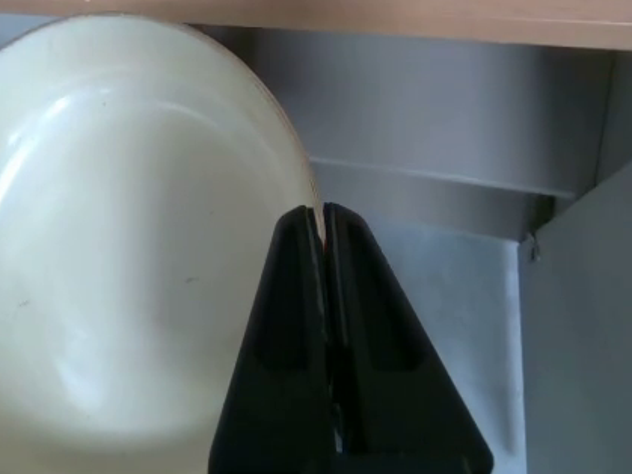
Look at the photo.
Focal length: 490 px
Question: Need to know the nearer one: point x=100, y=44 or point x=536, y=388. Tell me briefly.
Answer: Point x=100, y=44 is closest.

Question: What is the depth value of point x=287, y=6? Tell me briefly.
Answer: Roughly 9.0 inches from the viewpoint.

Question: Distance of point x=261, y=115 from the lens? Tell me briefly.
Answer: Around 5.5 inches.

Question: Do you think point x=622, y=218 or point x=199, y=240 is closer to the camera? Tell me briefly.
Answer: Point x=199, y=240 is closer to the camera.

Question: depth from camera for point x=26, y=5
Tell me briefly.
Answer: Roughly 10.0 inches from the viewpoint.

